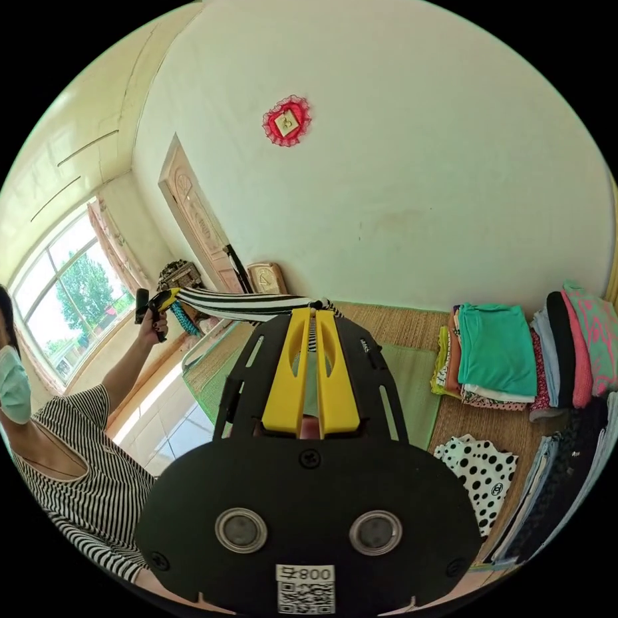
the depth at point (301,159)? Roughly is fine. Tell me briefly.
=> Roughly 26 inches.
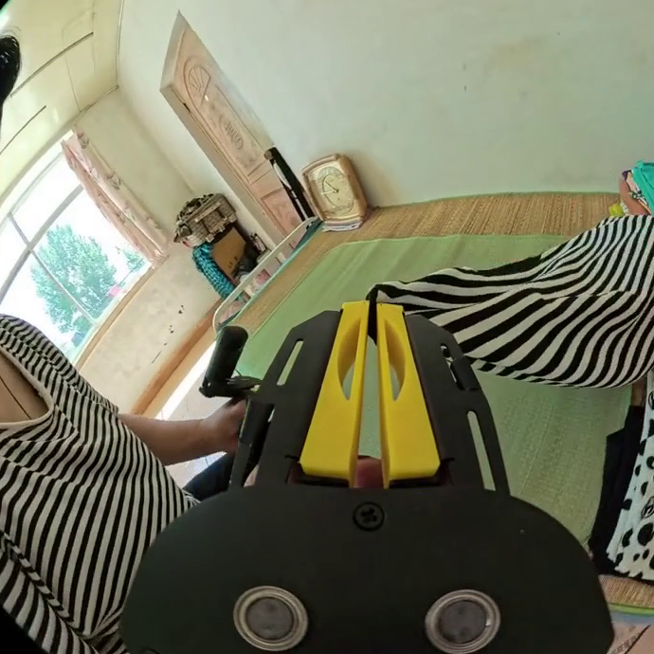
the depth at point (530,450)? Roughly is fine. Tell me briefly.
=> Roughly 11 inches.
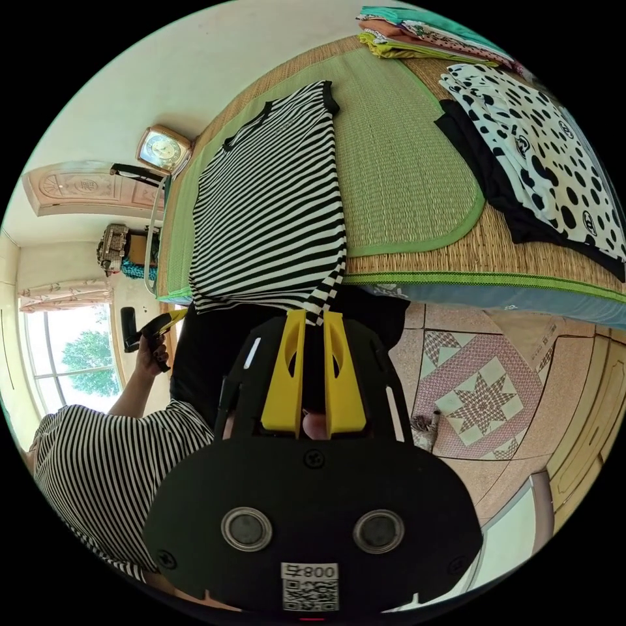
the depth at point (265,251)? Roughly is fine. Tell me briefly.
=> Roughly 12 inches.
